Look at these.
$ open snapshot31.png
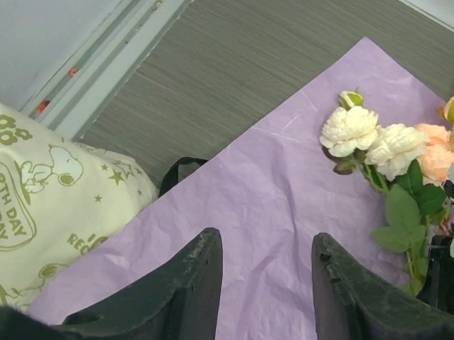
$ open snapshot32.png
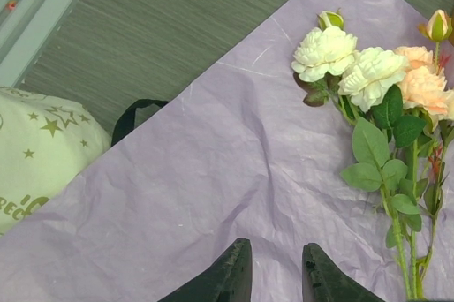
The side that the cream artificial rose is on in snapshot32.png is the right.
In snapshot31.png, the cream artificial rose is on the right.
